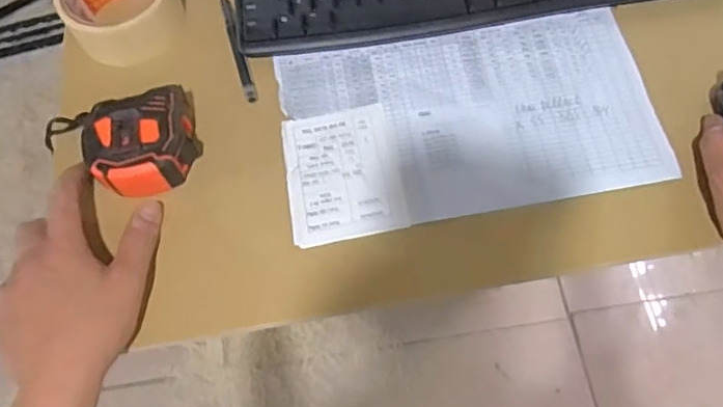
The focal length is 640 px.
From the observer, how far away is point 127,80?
20.98 inches

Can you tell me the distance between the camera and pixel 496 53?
0.525 m

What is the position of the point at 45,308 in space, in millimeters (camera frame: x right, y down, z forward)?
(-201, 66, 416)

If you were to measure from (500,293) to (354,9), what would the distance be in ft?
3.520

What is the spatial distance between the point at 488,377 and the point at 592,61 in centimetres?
105.7

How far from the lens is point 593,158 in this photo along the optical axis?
479mm

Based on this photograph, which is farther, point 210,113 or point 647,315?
point 647,315

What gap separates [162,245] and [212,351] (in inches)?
43.95

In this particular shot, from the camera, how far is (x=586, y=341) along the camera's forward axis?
1516mm

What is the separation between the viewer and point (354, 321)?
1506 millimetres

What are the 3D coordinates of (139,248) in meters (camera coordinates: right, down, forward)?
(-0.154, 0.031, 0.452)

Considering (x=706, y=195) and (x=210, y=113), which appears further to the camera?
(x=210, y=113)

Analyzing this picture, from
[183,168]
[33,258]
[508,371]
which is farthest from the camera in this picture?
[508,371]

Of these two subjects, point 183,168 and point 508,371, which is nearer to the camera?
point 183,168

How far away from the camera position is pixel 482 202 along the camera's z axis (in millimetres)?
472

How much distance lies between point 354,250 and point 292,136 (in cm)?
10.3

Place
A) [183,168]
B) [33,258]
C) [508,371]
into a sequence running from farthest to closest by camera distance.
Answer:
1. [508,371]
2. [183,168]
3. [33,258]

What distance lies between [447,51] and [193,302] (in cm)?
28.4

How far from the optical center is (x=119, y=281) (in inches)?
17.01

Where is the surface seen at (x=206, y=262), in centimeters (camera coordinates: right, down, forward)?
(-11.3, 4.2, 47.3)

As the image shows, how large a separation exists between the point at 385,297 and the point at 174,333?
0.497 feet

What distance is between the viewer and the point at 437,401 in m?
1.428

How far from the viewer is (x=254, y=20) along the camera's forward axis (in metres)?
0.530
